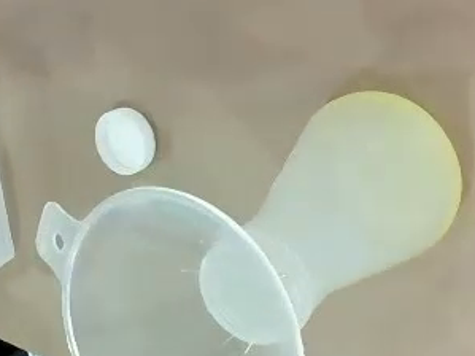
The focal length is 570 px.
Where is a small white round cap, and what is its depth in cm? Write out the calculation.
Position in the image: (126, 143)
Endpoints: (125, 108), (125, 174)
Apparent size = 174 − 108 = 66 px
Actual size ≈ 5.4 cm
Distance = focal length × actual size ÷ apparent size = 570 × 5.4 ÷ 66 = 46.6 cm
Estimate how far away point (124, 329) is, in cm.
22.0
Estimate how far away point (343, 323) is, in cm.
39.9
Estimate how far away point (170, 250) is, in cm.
21.8
